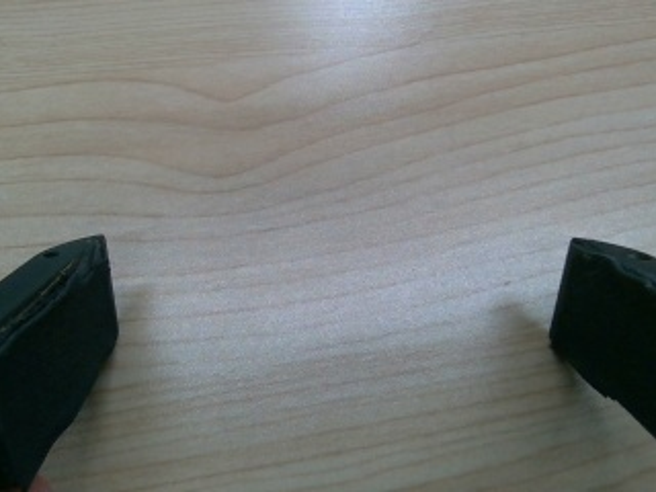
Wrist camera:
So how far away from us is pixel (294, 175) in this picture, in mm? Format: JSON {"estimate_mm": 113}
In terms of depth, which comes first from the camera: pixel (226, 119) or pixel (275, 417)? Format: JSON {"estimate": "pixel (275, 417)"}
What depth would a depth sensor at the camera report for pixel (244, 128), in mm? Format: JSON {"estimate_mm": 118}
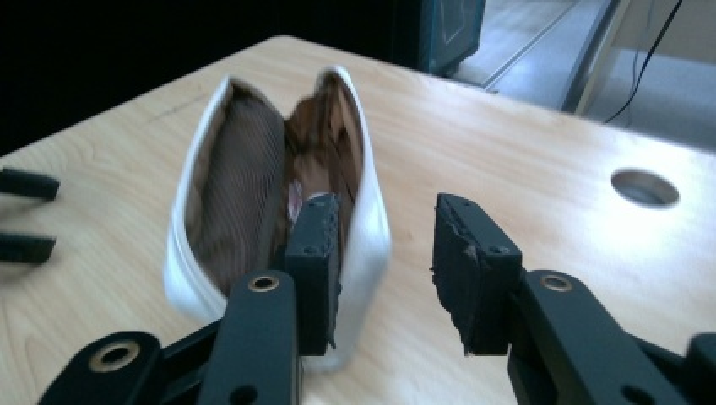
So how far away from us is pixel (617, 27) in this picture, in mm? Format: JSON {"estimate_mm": 1233}
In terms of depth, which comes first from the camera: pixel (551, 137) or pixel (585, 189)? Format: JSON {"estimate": "pixel (585, 189)"}
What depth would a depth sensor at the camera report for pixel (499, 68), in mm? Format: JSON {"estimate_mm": 1846}
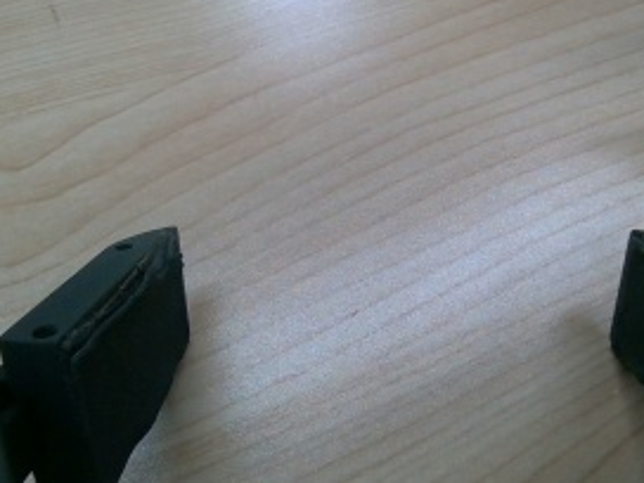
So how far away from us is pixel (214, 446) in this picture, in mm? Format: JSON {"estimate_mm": 93}
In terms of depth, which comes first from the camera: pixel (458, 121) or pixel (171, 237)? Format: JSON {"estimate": "pixel (171, 237)"}
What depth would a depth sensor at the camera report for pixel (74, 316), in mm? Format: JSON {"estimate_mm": 67}
